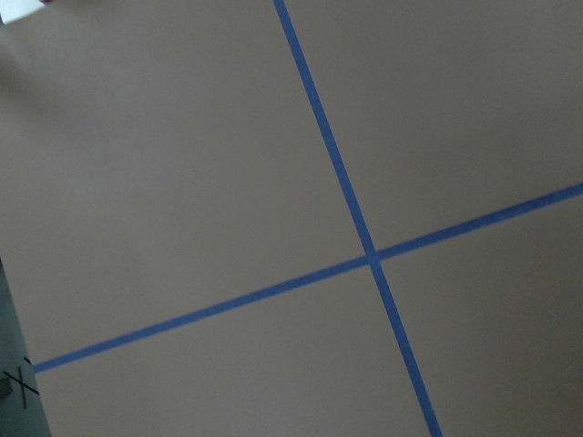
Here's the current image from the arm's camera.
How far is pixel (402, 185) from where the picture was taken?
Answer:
about 39.0 cm
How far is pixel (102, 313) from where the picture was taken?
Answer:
about 43.6 cm
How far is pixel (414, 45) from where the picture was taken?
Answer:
about 39.1 cm
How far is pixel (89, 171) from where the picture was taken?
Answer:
about 44.2 cm
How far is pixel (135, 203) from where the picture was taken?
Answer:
about 43.2 cm
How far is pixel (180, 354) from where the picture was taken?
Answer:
about 42.2 cm
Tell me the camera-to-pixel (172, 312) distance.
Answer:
about 42.4 cm
